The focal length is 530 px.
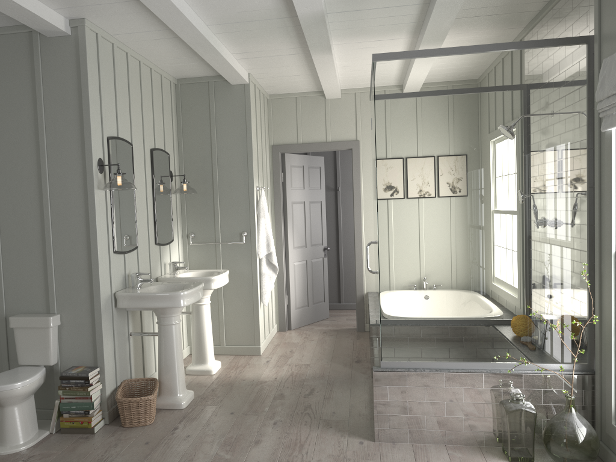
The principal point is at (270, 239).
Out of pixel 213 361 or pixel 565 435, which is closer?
pixel 565 435

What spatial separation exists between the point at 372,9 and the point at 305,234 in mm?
3336

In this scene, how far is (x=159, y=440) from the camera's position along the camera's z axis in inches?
135

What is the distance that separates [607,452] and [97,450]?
2939 millimetres

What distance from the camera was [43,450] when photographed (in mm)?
3346

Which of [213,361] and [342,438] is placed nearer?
[342,438]

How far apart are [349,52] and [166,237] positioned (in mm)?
2305

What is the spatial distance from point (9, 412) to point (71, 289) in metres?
0.86

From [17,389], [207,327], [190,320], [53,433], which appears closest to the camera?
[17,389]

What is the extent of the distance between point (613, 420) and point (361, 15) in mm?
2918

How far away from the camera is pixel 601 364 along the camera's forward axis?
9.72 ft

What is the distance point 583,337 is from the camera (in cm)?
308

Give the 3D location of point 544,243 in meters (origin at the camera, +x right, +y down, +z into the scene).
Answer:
(1.59, 0.03, 3.08)

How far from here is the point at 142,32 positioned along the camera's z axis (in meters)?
3.88

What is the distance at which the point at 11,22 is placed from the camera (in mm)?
3581

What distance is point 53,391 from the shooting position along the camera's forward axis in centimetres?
378

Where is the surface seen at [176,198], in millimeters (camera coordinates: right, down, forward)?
(-925, -398, 5220)

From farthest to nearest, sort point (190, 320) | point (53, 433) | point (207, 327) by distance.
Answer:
point (190, 320), point (207, 327), point (53, 433)

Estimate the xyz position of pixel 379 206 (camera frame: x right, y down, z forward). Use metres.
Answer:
(0.66, -0.20, 3.23)

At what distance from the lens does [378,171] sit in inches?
127

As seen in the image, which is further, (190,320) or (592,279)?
(190,320)

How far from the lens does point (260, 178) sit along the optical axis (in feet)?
18.1

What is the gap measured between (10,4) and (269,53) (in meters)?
2.10
